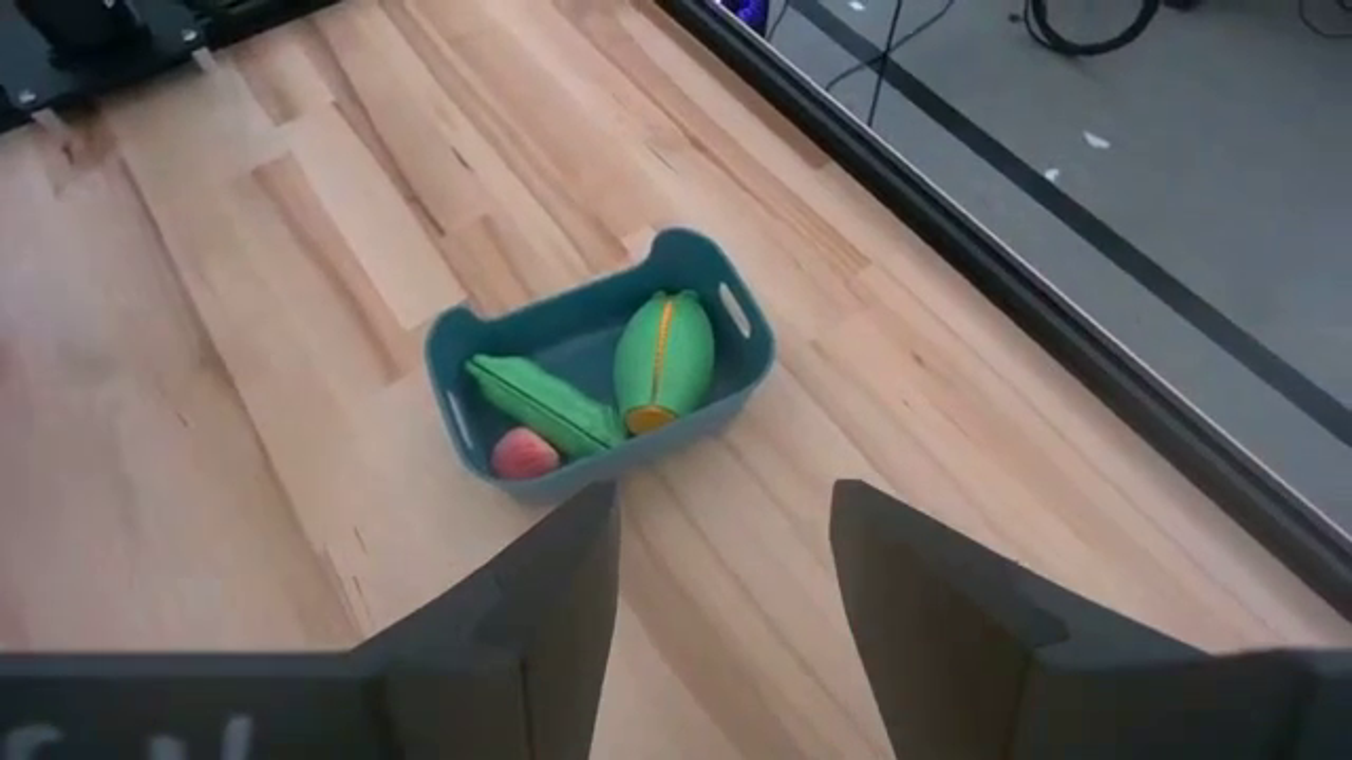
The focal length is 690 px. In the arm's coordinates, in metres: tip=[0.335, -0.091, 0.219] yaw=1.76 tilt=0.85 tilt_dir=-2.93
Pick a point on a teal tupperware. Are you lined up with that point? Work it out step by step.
Teal tupperware: at (601, 359)
Spot straight below the gripper: (706, 665)
Offset right in the image ≈ -0.055 m
Offset up in the image ≈ 0.159 m
Image right, in the arm's axes = (cos(yaw), sin(yaw)) = (cos(1.76), sin(1.76)) = (-0.188, 0.982)
Image up, in the arm's axes = (-sin(yaw), cos(yaw)) = (-0.982, -0.188)
Move = offset right · image right + offset up · image up = -0.055 · (-0.188, 0.982) + 0.159 · (-0.982, -0.188) = (-0.146, -0.084) m
New position = tip + move = (0.335, -0.091) + (-0.146, -0.084) = (0.189, -0.175) m
Length of the move = √((-0.146)² + (-0.084)²) = 0.168 m
Lined up (within 0.02 m)? 0.168 ≥ 0.02, so no
